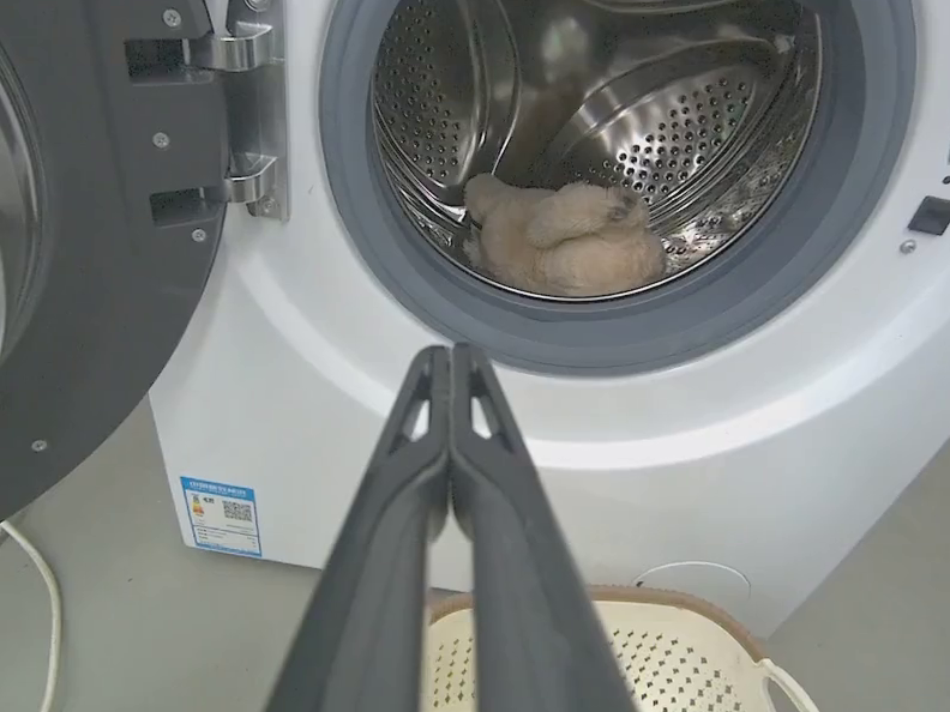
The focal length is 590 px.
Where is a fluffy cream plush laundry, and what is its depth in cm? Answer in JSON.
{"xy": [567, 243], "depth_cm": 56.6}
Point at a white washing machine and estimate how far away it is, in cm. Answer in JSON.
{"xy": [883, 91], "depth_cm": 31.1}
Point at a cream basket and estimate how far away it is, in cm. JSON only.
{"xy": [701, 673], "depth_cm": 49.5}
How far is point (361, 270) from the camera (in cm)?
41.4
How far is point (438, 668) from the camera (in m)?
0.463
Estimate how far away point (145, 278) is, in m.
0.325
